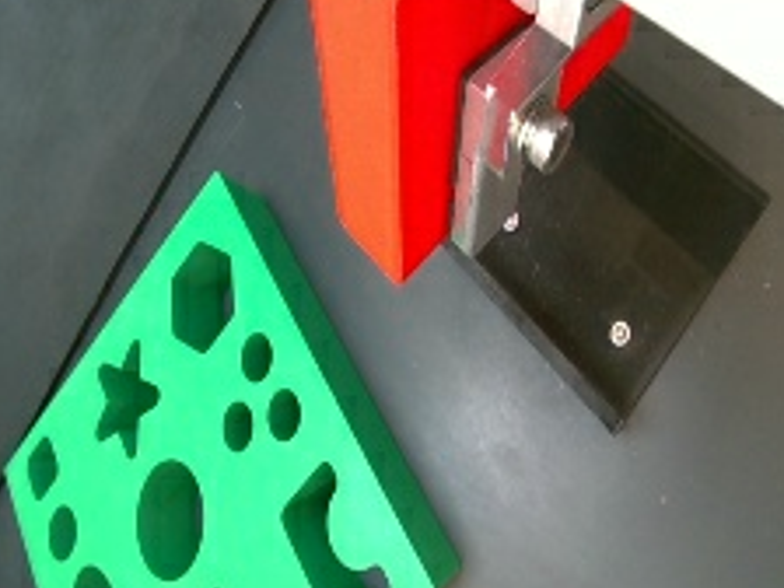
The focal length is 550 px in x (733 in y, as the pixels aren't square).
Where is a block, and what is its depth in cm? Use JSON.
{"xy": [222, 523], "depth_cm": 31.2}
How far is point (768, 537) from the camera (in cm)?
25.7
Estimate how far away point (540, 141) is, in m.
0.114
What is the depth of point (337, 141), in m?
0.129
